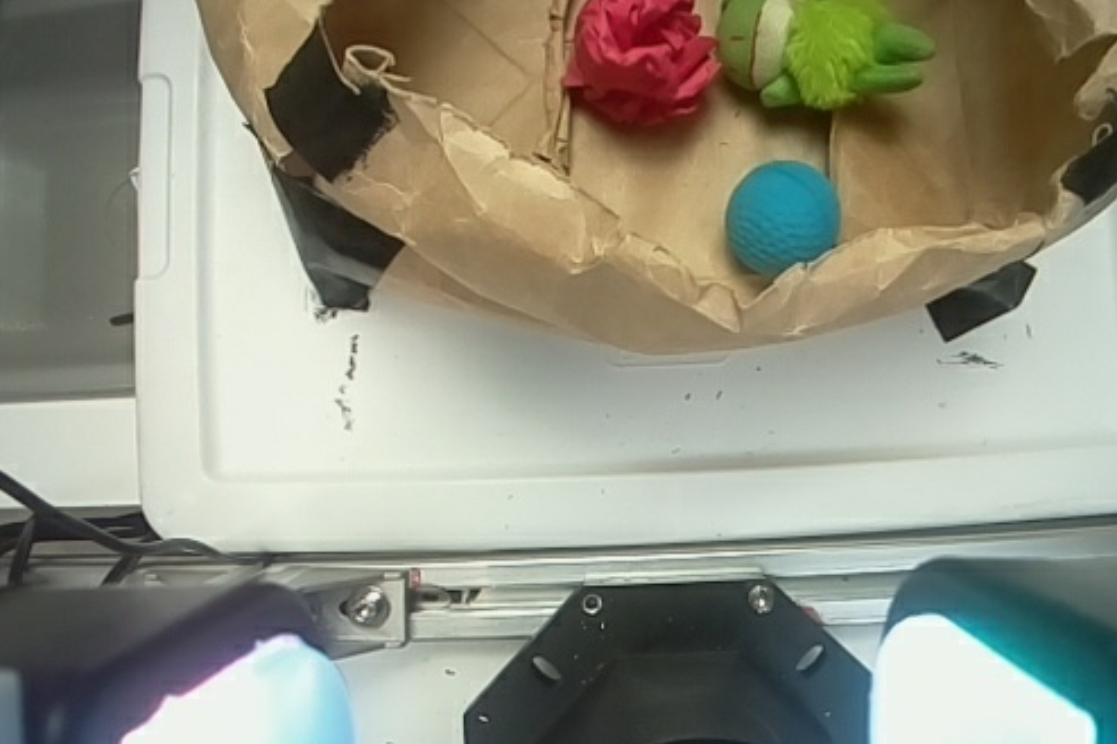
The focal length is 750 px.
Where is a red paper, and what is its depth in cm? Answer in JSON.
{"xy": [643, 37], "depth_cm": 24.5}
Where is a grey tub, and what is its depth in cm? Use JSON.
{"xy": [5, 245], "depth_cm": 36.7}
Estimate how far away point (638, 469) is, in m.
0.28
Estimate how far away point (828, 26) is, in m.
0.25
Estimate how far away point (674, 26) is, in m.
0.25
